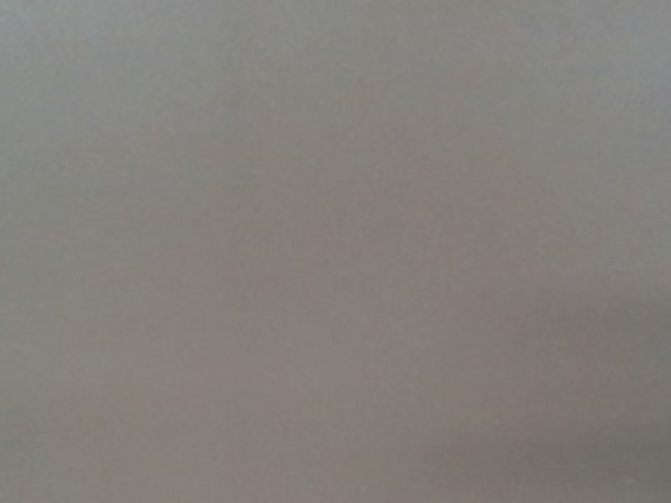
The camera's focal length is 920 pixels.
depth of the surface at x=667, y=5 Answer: ~56.5 cm
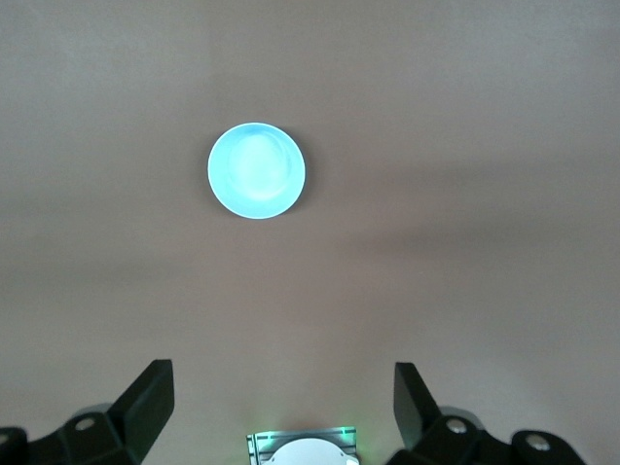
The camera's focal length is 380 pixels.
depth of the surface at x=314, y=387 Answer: ~63.8 cm
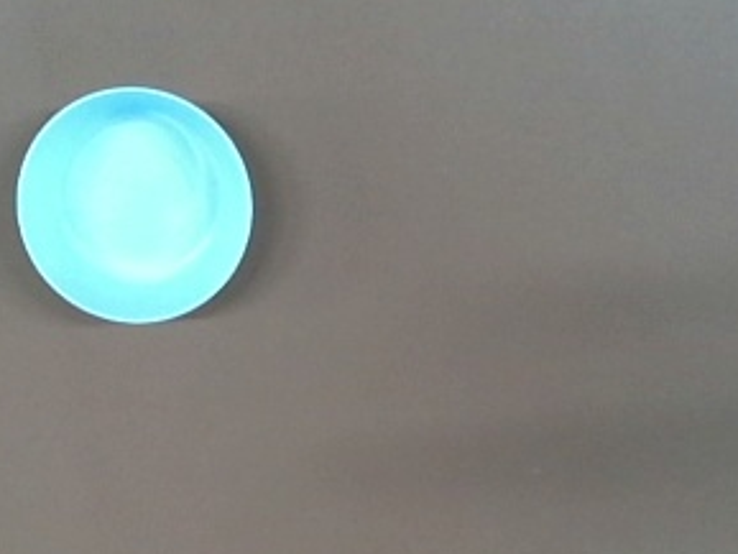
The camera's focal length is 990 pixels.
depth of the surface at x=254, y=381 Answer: ~57.3 cm
